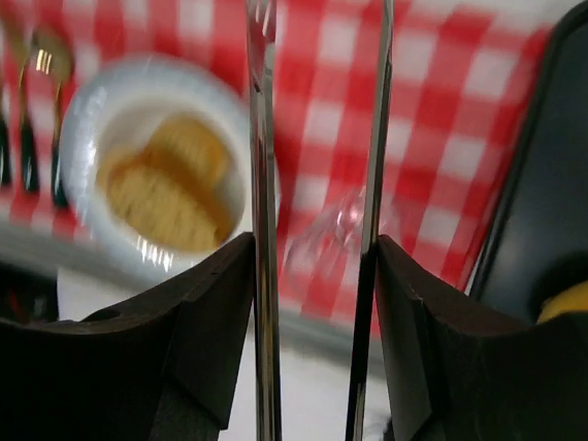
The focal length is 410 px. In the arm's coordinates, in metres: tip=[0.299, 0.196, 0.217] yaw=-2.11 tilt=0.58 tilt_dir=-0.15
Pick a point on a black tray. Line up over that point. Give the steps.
Black tray: at (572, 224)
Spot straight below the gripper: (382, 137)
Gap right in the image ≈ 0.153 m
Gap up in the image ≈ -0.062 m
Image right, in the arm's axes = (cos(yaw), sin(yaw)) = (cos(-2.11), sin(-2.11)) = (-0.513, -0.858)
Image up, in the arm's axes = (-sin(yaw), cos(yaw)) = (0.858, -0.513)
Move = gap right × image right + gap up × image up = 0.153 × (-0.513, -0.858) + (-0.062) × (0.858, -0.513) = (-0.132, -0.099) m
New position = tip + move = (0.299, 0.196) + (-0.132, -0.099) = (0.167, 0.097) m
Distance to move = √((-0.132)² + (-0.099)²) = 0.165 m
Lined up to begin with (within 0.02 m)? 0.165 ≥ 0.02, so no
